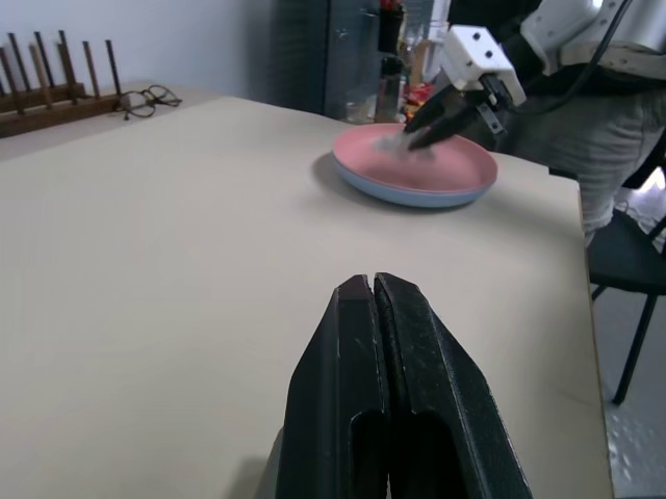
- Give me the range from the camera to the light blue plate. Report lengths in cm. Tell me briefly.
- Around 39.8 cm.
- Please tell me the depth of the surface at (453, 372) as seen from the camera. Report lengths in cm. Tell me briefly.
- It's 6.5 cm away.
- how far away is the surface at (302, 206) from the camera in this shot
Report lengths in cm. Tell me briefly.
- About 39.7 cm.
